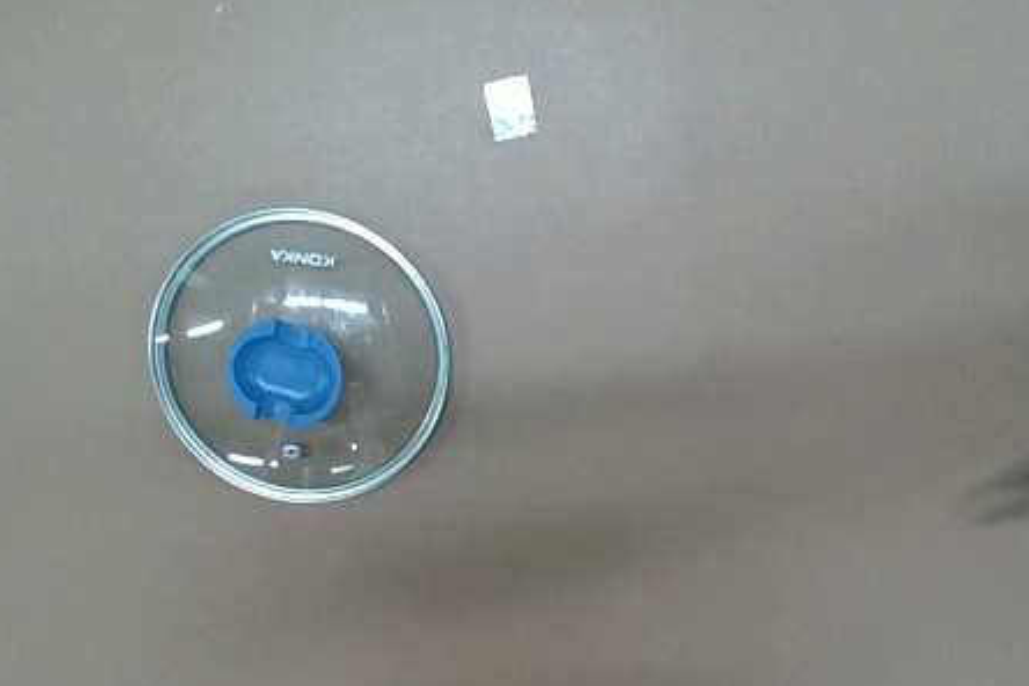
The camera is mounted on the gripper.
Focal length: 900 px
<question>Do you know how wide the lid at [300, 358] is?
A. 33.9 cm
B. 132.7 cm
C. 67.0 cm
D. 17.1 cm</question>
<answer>D. 17.1 cm</answer>
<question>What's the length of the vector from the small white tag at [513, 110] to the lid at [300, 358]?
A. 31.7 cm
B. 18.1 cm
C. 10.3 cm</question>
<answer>B. 18.1 cm</answer>
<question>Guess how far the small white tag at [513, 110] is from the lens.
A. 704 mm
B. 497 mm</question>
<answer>B. 497 mm</answer>
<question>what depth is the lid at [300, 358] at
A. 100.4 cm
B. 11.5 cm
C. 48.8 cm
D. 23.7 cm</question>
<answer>C. 48.8 cm</answer>
